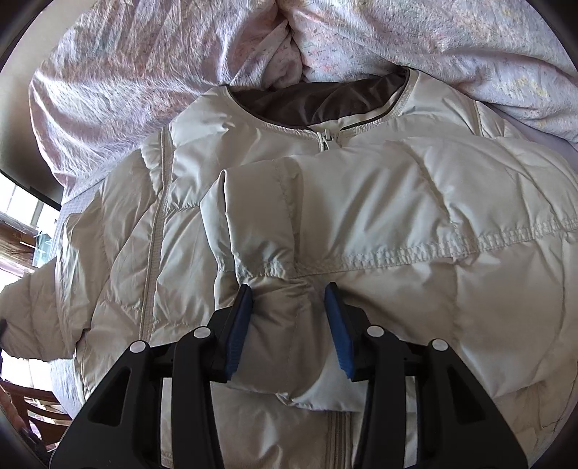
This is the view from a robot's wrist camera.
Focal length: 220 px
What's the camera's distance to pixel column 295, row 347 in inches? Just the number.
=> 3.9
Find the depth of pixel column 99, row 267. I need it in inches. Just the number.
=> 6.4
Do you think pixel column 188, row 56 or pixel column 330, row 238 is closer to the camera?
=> pixel column 330, row 238
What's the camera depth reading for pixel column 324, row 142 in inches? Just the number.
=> 6.7
